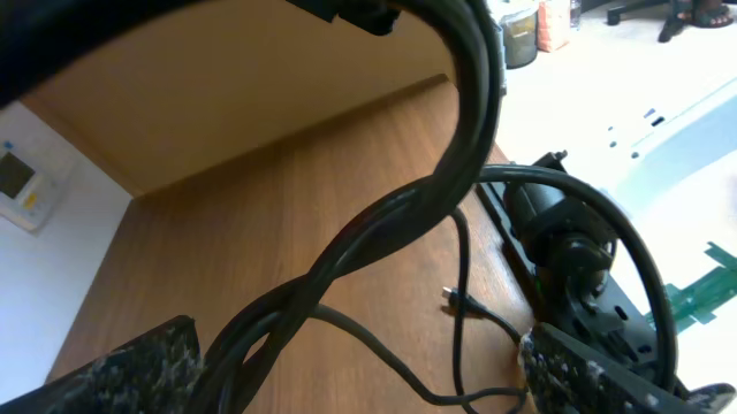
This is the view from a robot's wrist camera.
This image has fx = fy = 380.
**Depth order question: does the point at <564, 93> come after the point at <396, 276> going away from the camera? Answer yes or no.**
yes

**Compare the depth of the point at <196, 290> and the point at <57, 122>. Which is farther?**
the point at <57, 122>

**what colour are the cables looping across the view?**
The cables are black.

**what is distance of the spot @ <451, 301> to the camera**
about 44.8 cm

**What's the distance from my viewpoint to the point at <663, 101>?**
about 25.8 cm

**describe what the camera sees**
A tilted close-up of black cables looping in front of a brown wood-look surface, with a black mechanical device at the right and a bright floor area with some items in the background.

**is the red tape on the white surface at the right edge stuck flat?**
The tape on the white surface at the right is green, not red.

